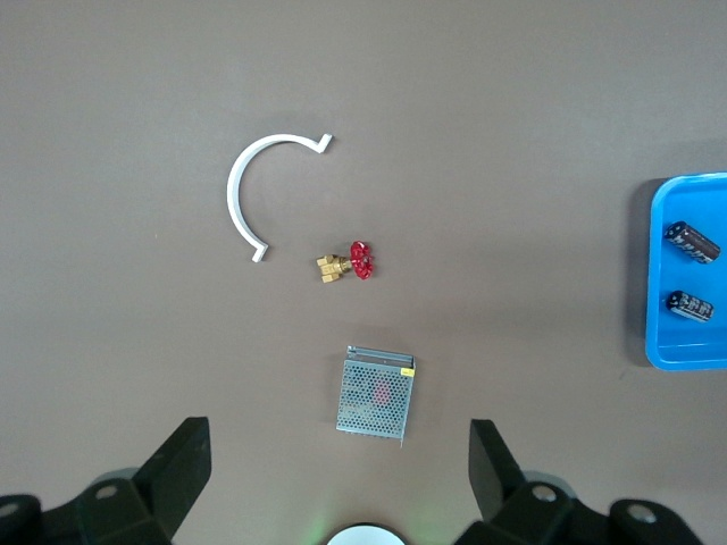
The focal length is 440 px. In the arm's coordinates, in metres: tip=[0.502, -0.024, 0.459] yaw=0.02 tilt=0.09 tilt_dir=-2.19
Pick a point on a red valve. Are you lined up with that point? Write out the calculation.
Red valve: at (361, 260)
Going straight down, the gripper lands at: (376, 269)
Error right in the image ≈ -0.018 m
Error up in the image ≈ 0.017 m
Image right, in the arm's axes = (cos(yaw), sin(yaw)) = (cos(0.02), sin(0.02)) = (1.000, 0.020)
Image up, in the arm's axes = (-sin(yaw), cos(yaw)) = (-0.020, 1.000)
Move = error right × image right + error up × image up = -0.018 × (1.000, 0.020) + 0.017 × (-0.020, 1.000) = (-0.018, 0.017) m
Goal = tip + move = (0.502, -0.024) + (-0.018, 0.017) = (0.484, -0.007) m
Distance to move = √((-0.018)² + 0.017²) = 0.025 m
Lined up (within 0.02 m)? 0.025 ≥ 0.02, so no
